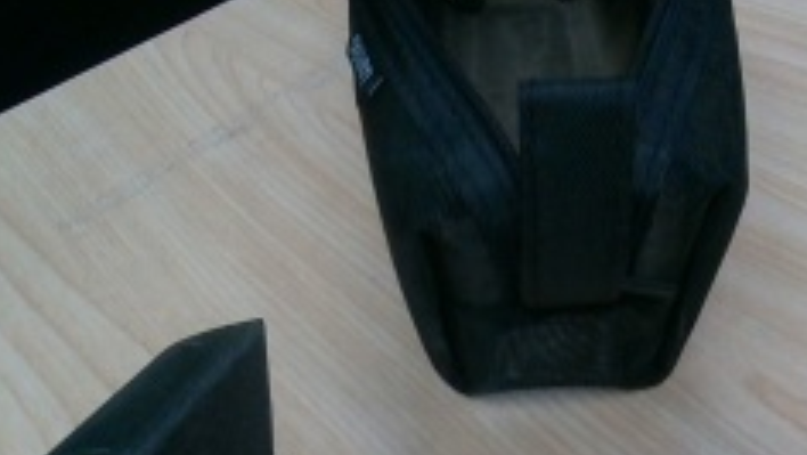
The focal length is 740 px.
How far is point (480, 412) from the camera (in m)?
0.178
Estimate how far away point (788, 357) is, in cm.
18.2
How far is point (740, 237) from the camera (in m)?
0.209
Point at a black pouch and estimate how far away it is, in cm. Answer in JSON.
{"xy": [548, 100], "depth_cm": 11.8}
